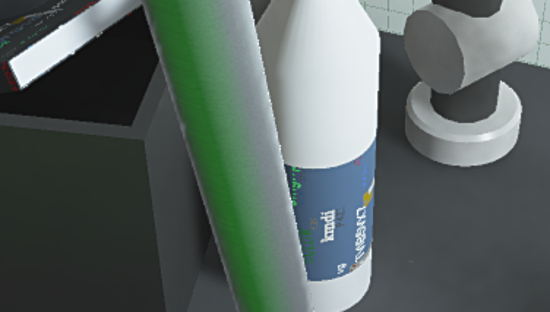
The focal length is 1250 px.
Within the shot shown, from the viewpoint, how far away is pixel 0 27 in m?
1.035

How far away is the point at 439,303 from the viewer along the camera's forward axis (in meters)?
0.983

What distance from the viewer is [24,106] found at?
1.178 metres

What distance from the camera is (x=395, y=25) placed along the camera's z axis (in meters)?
1.491
